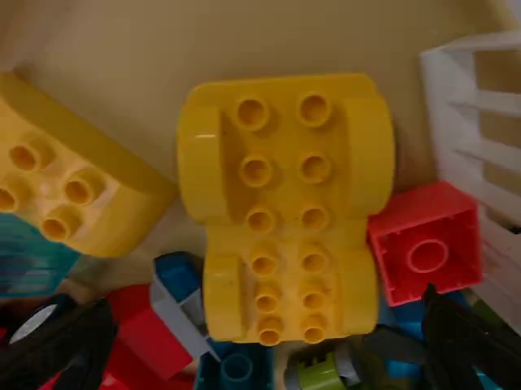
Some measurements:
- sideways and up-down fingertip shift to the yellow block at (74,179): 2.2 inches left, 1.5 inches up
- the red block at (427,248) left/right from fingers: 2.1 inches right
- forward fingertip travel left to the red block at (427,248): 0.8 inches
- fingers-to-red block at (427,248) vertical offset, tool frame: 0.4 inches up
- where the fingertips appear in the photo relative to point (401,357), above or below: above
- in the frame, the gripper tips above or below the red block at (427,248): below
